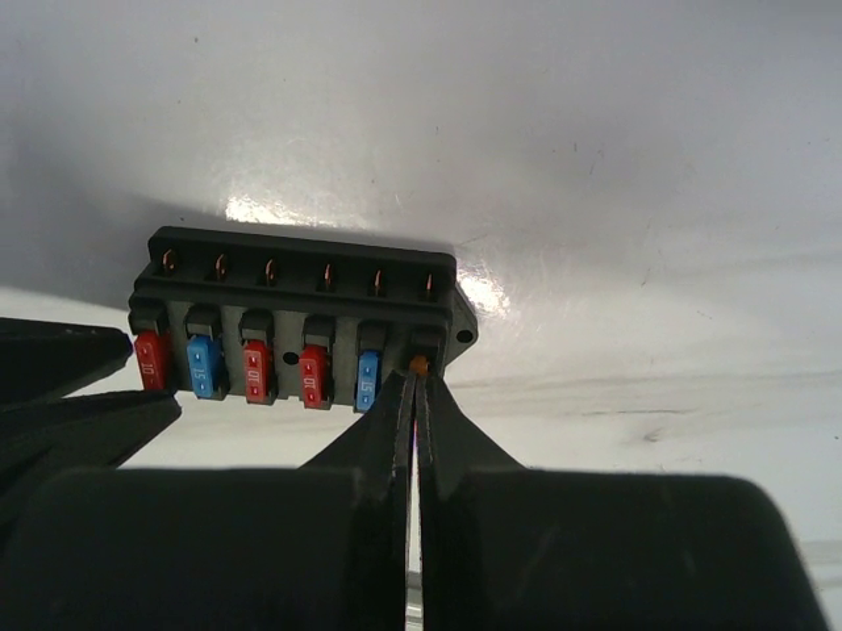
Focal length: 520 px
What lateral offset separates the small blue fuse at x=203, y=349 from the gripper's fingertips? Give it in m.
Left: 0.055 metres.
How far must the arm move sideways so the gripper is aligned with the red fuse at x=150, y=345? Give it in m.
Left: 0.070 metres.
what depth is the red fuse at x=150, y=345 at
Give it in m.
0.141 metres.
